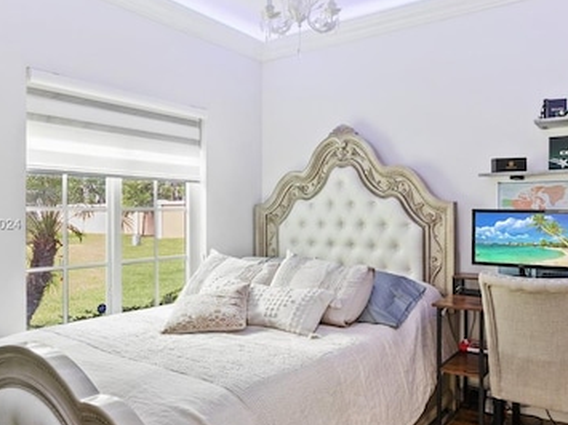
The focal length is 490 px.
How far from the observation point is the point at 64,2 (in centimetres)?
292

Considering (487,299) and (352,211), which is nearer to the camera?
(487,299)

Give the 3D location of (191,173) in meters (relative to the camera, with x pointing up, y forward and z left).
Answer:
(0.28, 3.67, 0.66)

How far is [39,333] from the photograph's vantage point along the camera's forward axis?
8.48ft

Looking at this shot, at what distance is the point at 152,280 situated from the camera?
11.4 ft

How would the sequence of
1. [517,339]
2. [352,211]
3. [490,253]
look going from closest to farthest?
[517,339], [490,253], [352,211]

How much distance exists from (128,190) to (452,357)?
232 cm

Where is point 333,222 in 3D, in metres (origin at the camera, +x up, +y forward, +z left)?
(-0.08, 3.59, -0.37)

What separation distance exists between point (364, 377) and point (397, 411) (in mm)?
354

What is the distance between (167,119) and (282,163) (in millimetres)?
1018

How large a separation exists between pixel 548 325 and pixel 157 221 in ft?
8.33

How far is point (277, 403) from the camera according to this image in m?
1.79

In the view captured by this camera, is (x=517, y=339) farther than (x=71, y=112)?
No

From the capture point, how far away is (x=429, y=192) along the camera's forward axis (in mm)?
3208

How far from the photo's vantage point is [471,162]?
3.13 metres

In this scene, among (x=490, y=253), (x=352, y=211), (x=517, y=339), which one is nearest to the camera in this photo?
(x=517, y=339)

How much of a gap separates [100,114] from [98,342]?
1.40 metres

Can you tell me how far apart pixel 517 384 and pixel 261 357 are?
49.5 inches

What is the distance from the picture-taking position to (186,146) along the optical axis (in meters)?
3.61

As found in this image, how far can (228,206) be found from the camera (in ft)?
12.7

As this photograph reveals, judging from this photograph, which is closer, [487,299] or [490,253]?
[487,299]

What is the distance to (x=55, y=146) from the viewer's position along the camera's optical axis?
2897mm

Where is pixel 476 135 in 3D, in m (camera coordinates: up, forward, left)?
(0.50, 3.11, -1.25)
